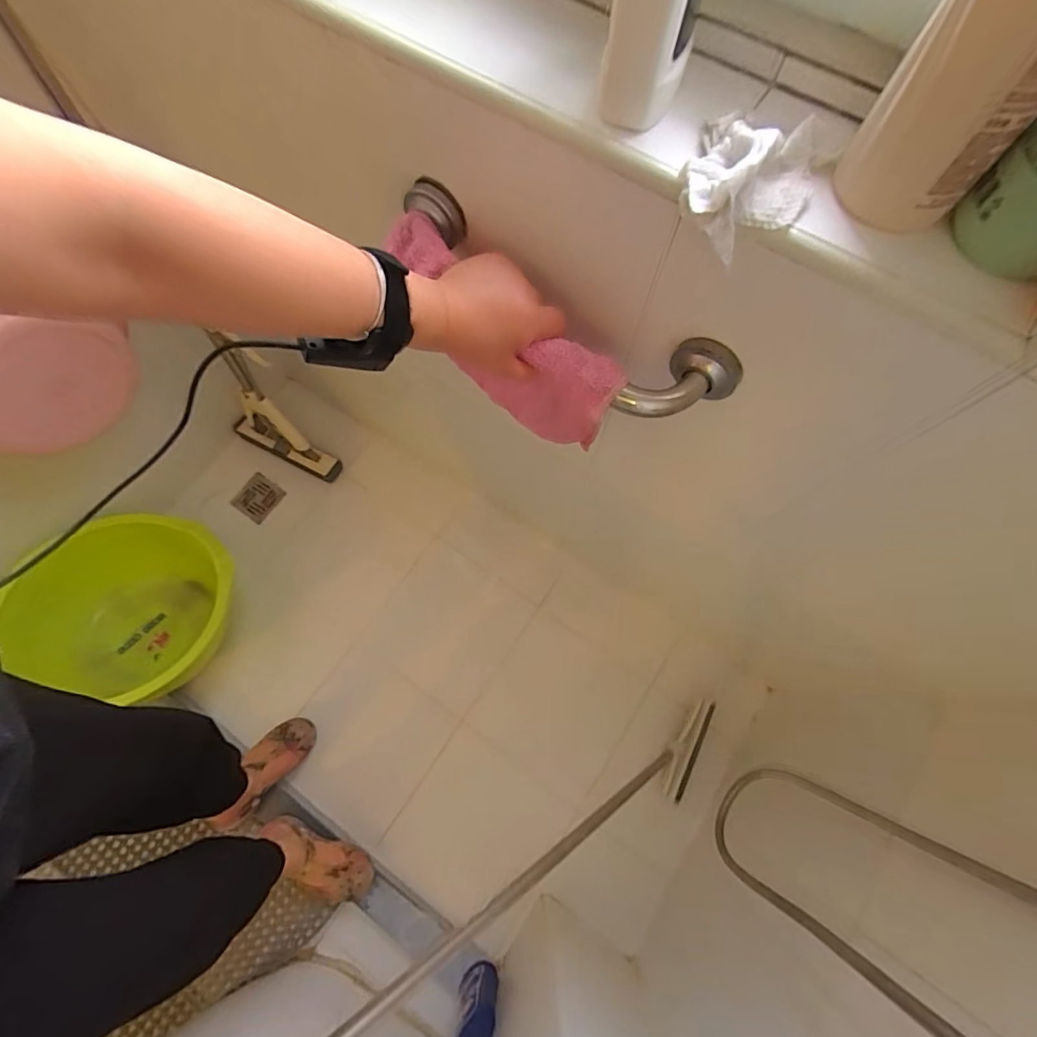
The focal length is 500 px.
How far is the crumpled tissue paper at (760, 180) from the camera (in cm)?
29.5
